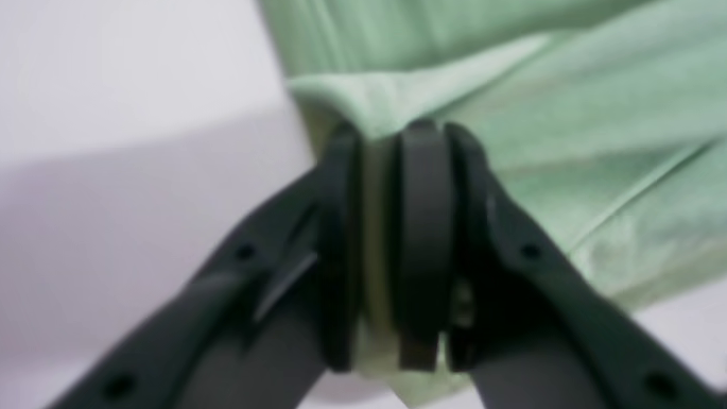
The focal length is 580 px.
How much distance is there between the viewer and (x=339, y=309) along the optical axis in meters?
0.097

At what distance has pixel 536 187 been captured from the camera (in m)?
0.173

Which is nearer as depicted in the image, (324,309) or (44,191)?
(324,309)

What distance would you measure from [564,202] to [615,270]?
0.099ft

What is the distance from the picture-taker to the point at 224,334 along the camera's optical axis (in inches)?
2.88

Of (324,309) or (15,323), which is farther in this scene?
(15,323)

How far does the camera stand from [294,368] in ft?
0.307

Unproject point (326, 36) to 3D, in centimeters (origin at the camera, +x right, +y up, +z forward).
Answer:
(-1.1, 5.3, 18.3)

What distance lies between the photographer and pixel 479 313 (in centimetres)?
9.4

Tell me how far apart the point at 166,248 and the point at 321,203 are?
0.118m

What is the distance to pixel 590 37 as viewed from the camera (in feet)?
0.551

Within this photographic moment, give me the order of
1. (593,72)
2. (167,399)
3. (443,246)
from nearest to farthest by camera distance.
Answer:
(167,399) < (443,246) < (593,72)

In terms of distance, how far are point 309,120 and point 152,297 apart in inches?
3.19

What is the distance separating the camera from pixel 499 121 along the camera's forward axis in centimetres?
16.8

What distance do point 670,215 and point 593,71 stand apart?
5.4cm

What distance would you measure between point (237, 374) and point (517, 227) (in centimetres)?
4.7

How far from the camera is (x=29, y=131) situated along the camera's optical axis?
0.191 metres

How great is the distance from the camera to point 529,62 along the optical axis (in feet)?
0.552

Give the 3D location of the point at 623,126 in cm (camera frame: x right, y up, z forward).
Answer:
(7.8, 2.3, 16.9)

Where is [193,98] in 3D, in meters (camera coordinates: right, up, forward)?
(-0.054, 0.034, 0.188)

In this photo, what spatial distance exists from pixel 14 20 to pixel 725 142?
0.225 m

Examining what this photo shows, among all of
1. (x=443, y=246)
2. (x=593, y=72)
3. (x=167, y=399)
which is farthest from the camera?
(x=593, y=72)
